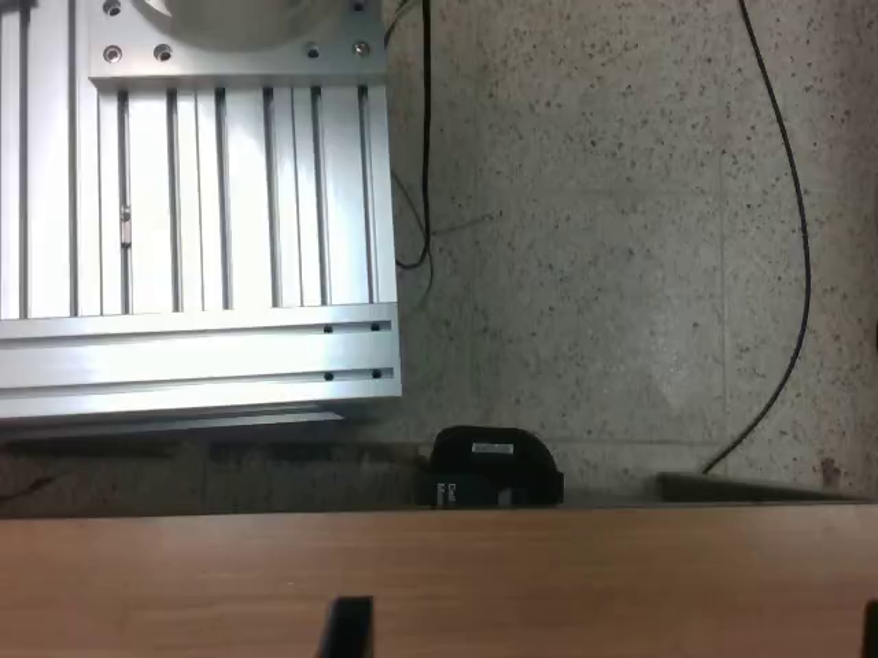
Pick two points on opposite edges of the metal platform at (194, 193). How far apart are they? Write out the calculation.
True span: about 24.3 cm
Endpoints: (190, 44), (200, 417)
Span in the image = sqrt((200 - 190)^2 + (417 - 44)^2) = 373 px
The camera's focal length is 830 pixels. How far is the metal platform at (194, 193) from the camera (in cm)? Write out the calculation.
Distance from the camera = focal length * true span / span in the image = 830 * 24.3 / 373 = 54.1 cm
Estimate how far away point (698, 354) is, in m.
1.353
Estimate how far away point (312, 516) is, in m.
0.566
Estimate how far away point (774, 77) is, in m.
1.430
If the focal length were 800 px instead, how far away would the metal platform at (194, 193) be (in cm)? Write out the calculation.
Distance from the camera = focal length * true span / span in the image = 800 * 24.3 / 373 = 52.1 cm
